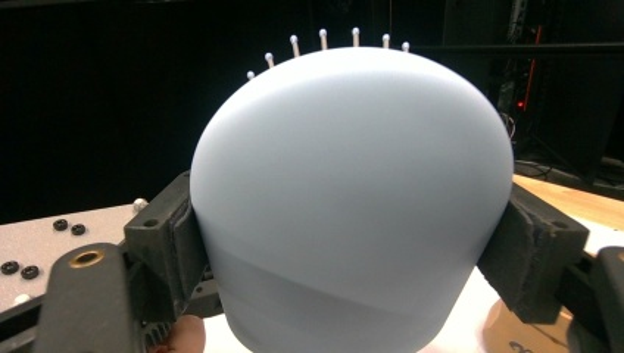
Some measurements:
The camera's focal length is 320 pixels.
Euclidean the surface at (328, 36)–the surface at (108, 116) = 0.894 metres
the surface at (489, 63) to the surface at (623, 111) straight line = 0.501 metres
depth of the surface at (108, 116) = 0.910 metres
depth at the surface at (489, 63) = 1.355 metres
